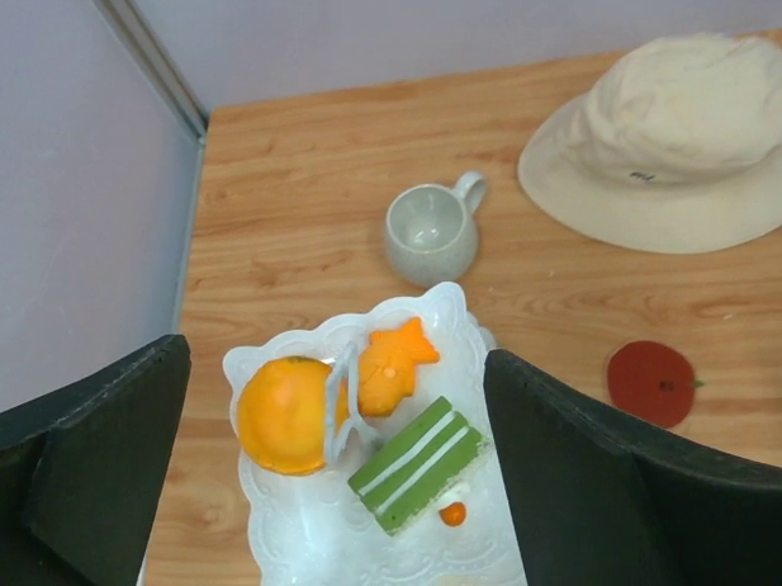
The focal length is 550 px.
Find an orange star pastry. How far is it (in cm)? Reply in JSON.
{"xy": [389, 364], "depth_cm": 29.4}
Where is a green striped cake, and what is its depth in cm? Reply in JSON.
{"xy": [417, 462], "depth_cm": 25.6}
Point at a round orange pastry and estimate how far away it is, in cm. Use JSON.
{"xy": [285, 415], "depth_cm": 27.6}
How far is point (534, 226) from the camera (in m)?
0.60
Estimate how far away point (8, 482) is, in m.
0.07
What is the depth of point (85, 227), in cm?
55.4
